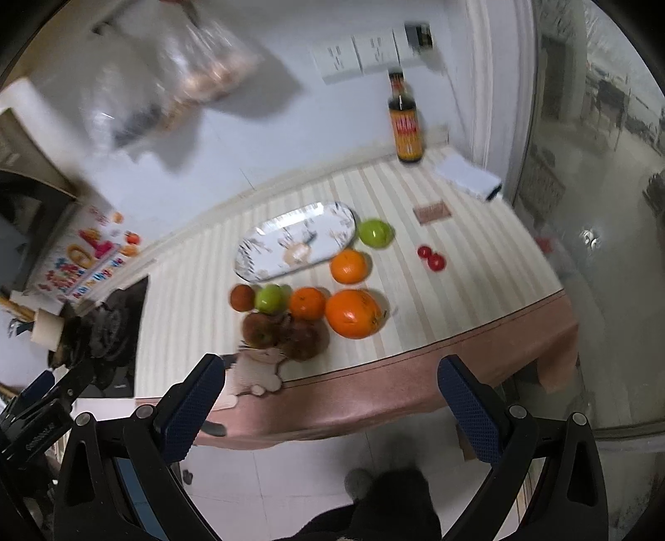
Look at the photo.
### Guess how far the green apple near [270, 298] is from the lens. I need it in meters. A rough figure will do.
0.44 m

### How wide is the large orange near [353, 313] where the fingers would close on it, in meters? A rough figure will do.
0.08 m

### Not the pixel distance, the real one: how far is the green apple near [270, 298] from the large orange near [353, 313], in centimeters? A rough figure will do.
16 cm

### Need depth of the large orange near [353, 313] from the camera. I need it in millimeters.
364 mm

